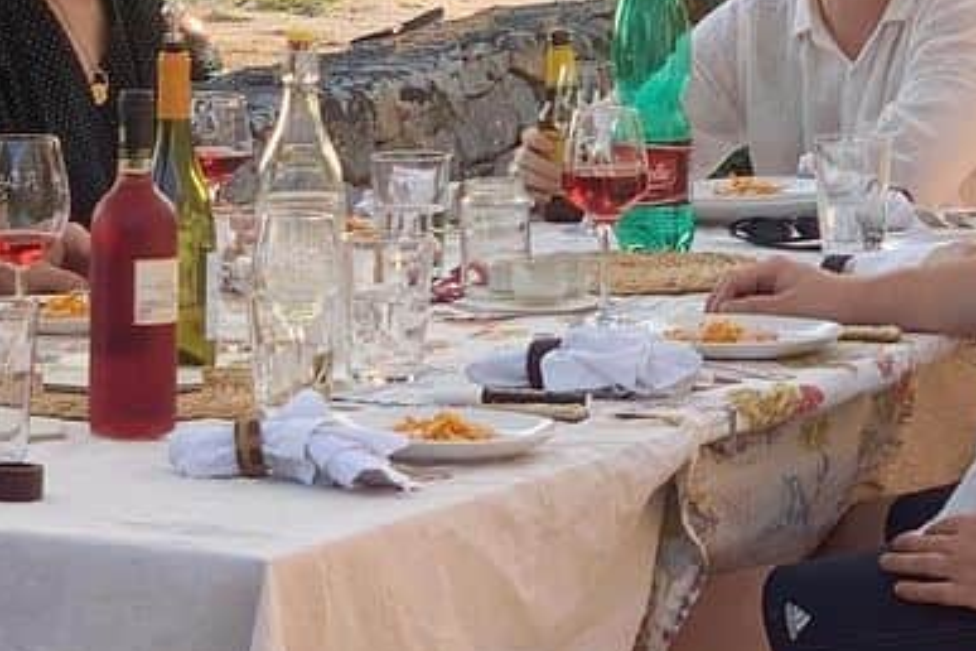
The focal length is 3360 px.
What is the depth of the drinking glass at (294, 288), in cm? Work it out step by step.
Opposite edges: (286, 194), (286, 404)
Real size ≈ 21.1 cm
Size in the image = 404 - 194 = 210 px
Distance from the camera = focal length · real size / size in the image = 3360 · 21.1 / 210 = 337.6 cm
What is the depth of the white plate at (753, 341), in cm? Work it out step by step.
Opposite edges: (664, 335), (837, 343)
Real size ≈ 18.9 cm
Size in the image = √((837 - 664)² + (343 - 335)²) = 173 px
Distance from the camera = focal length · real size / size in the image = 3360 · 18.9 / 173 = 367.1 cm
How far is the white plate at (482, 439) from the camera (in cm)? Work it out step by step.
Opposite edges: (395, 441), (554, 429)
Real size ≈ 14.6 cm
Size in the image = √((554 - 395)² + (441 - 429)²) = 159 px
Distance from the camera = focal length · real size / size in the image = 3360 · 14.6 / 159 = 308.5 cm
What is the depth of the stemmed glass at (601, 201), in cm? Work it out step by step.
Opposite edges: (604, 98), (604, 316)
Real size ≈ 25.1 cm
Size in the image = 316 - 98 = 218 px
Distance from the camera = focal length · real size / size in the image = 3360 · 25.1 / 218 = 386.9 cm
